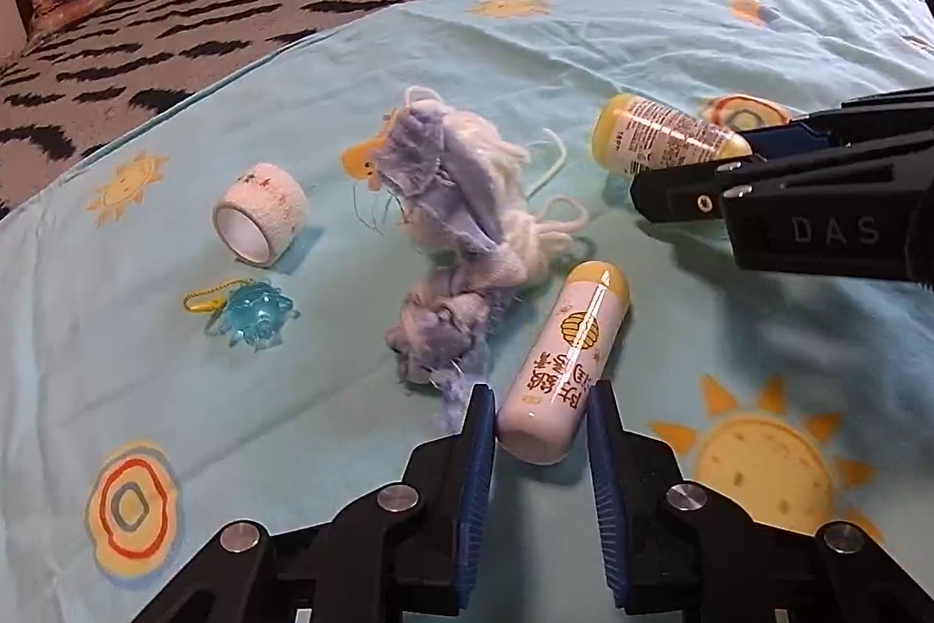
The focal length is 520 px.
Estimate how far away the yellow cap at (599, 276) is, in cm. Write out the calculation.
True span ≈ 1.6 cm
Opposite edges: (576, 267), (628, 289)
Span in pixels = √((628 - 576)² + (289 - 267)²) = 56 px
Distance = focal length · true span / span in pixels = 520 · 1.6 / 56 = 14.9 cm
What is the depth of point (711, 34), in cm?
28.6
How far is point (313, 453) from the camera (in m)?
0.13
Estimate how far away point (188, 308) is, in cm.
16.7
